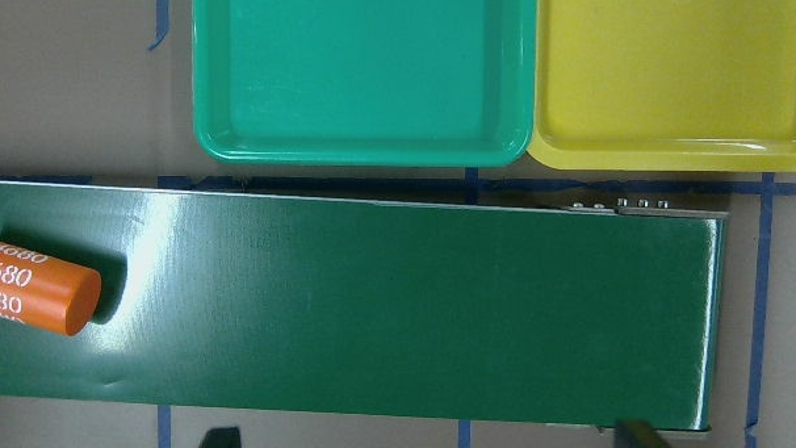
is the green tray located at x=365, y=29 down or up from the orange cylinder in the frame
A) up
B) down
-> A) up
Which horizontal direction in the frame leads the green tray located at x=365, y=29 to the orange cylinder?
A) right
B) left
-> B) left
